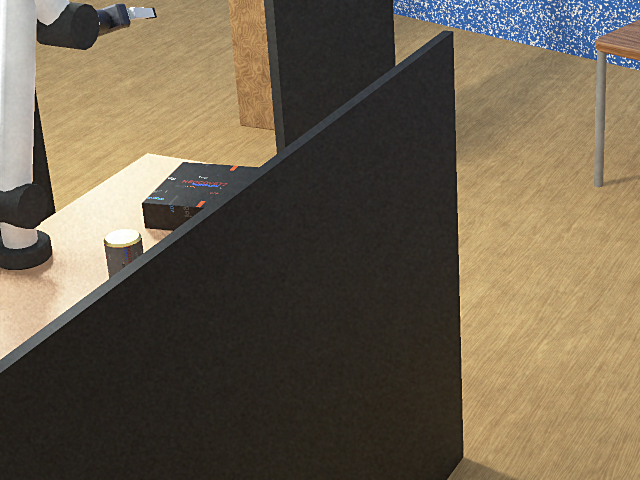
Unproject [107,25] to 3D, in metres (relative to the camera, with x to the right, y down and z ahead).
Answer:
(-0.409, -0.413, 2.697)

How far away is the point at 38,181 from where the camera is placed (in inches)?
128.29

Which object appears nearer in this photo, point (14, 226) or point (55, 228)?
point (14, 226)

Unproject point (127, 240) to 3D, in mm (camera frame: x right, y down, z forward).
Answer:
(-333, 1, 2427)

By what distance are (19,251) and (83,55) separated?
322.4 centimetres

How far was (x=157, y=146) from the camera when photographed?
15.679 ft

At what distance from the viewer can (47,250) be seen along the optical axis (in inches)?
104.07

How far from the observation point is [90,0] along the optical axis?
6.435m

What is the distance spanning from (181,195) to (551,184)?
1.831 meters

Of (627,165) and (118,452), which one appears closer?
(118,452)

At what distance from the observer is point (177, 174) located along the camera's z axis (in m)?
2.841

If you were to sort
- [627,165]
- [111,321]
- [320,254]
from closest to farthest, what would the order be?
1. [111,321]
2. [320,254]
3. [627,165]

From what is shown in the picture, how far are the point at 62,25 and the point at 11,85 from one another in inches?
5.62

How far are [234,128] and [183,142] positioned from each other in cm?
19.8

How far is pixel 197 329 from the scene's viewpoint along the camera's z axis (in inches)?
78.04

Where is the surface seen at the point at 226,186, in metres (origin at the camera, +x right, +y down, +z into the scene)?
(-0.185, -0.106, 2.771)

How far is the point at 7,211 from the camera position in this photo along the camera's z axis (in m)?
2.577

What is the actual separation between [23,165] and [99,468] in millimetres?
912

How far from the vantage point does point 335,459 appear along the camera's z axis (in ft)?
8.082

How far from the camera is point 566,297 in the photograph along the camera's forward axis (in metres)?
3.653

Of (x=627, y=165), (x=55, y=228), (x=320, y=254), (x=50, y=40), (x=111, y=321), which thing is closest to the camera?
(x=111, y=321)

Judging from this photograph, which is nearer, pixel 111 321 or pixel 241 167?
pixel 111 321

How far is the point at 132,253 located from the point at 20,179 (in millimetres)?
307
